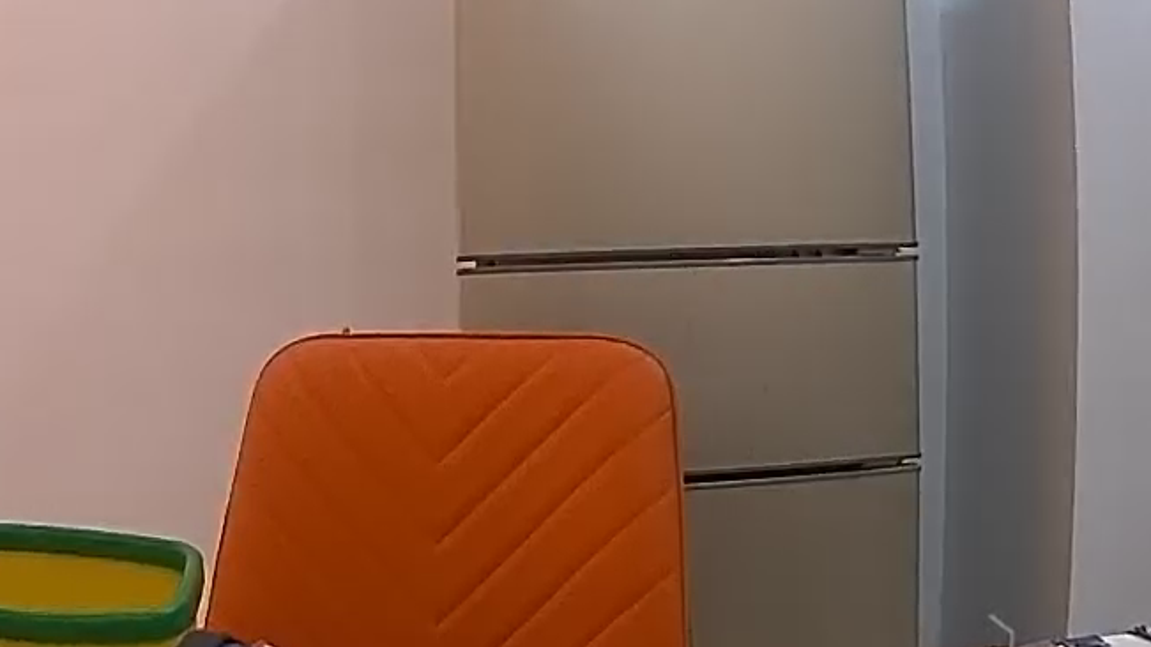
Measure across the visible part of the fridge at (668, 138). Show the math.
Physical size ~ 51.3 cm
Edge pixels: (457, 144), (909, 133)
Size in the image = sqrt((909 - 457)**2 + (144 - 133)**2) = 452 px
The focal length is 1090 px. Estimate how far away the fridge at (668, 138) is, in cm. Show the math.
Distance from the camera = focal length * physical size / size in the image = 1090 * 51.3 / 452 = 123.7 cm
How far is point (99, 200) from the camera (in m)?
1.539
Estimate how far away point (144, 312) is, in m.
1.564
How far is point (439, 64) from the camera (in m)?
1.630
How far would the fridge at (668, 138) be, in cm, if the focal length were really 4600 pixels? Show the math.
Distance from the camera = focal length * physical size / size in the image = 4600 * 51.3 / 452 = 522.1 cm
